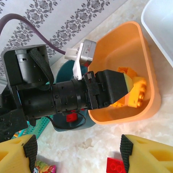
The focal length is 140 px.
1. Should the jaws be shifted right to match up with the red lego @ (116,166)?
Yes.
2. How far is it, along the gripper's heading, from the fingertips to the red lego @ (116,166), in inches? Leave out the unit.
5.1
